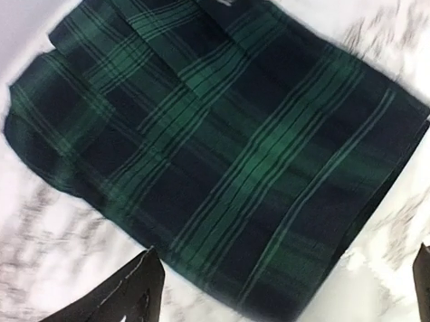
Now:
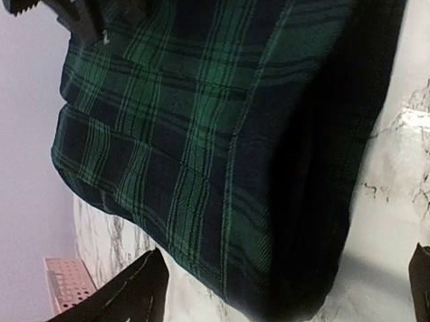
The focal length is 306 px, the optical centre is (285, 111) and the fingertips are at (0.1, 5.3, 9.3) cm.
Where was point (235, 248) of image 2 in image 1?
[275, 271]
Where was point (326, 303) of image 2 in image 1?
out of view
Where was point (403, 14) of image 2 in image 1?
[401, 172]
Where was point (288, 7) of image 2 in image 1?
[355, 138]
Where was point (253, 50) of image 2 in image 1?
[317, 150]
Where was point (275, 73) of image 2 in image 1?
[340, 179]
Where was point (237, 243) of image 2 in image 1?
[279, 268]
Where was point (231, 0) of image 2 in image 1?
[303, 101]
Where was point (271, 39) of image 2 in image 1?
[338, 154]
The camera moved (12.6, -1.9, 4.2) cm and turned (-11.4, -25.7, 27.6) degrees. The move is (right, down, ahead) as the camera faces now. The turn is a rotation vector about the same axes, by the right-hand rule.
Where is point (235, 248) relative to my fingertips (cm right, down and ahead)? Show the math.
Same point in image 1: (275, 271)
Lens distortion: large, but it has little effect on this depth
Corrected for the turn = (275, 271) rotated by (11.4, 25.7, -27.6) degrees = (479, 170)
Disparity in x = 479 − 235 = 244 px
Pixels from centre = 479 − 285 = 194 px
Depth = (focal length × move right − pixels from centre × move ahead) ÷ disparity = (306 × 12.6 − 194 × 4.2) ÷ 244 = (3855.6 − 814.8) ÷ 244 = 3040.8 ÷ 244 = 12.5 cm
Right of the camera ≈ -2.2 cm
Down from the camera ≈ 6.0 cm
Offset = (right, down, depth) − fingertips = (-2.2, 6.0, 12.5) − (0.1, 5.3, 9.3) = (-2.3, 0.7, 3.2) cm
Between the fingers? no
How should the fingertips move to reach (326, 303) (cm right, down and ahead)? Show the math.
Same point in image 1: out of view, so can't triangulate
Estimated depth ≈ 13.1 cm
Right of the camera ≈ 2.0 cm
Down from the camera ≈ 9.5 cm
Offset = (right, down, depth) − fingertips = (2.0, 9.5, 13.1) − (0.1, 5.3, 9.3) = (1.9, 4.2, 3.8) cm
Between the fingers? no
